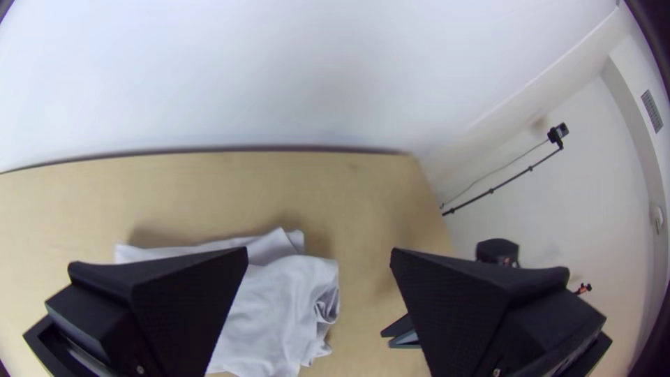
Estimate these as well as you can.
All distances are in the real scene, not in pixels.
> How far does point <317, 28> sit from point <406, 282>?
About 30.2 centimetres
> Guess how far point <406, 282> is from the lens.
About 8.9 centimetres
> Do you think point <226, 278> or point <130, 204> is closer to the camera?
Point <226, 278>
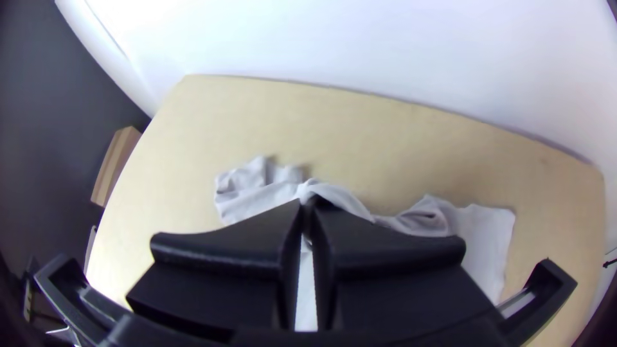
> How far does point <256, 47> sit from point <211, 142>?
About 20.6 centimetres
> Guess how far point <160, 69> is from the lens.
About 60.2 centimetres
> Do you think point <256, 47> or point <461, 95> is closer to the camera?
Point <461, 95>
